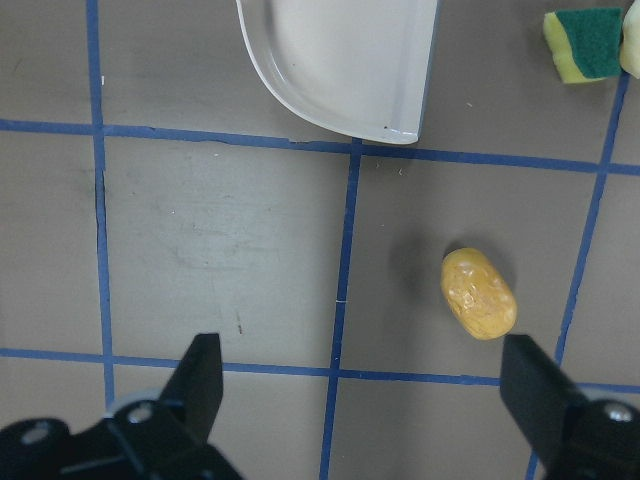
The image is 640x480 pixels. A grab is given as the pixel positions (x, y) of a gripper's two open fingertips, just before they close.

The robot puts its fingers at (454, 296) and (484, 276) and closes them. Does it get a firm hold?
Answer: No

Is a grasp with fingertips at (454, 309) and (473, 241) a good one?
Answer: No

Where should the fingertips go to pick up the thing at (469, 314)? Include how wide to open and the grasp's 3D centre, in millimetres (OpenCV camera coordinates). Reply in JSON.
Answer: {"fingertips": [[439, 312], [506, 269]], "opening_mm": 76, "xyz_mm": [143, 51, 447]}

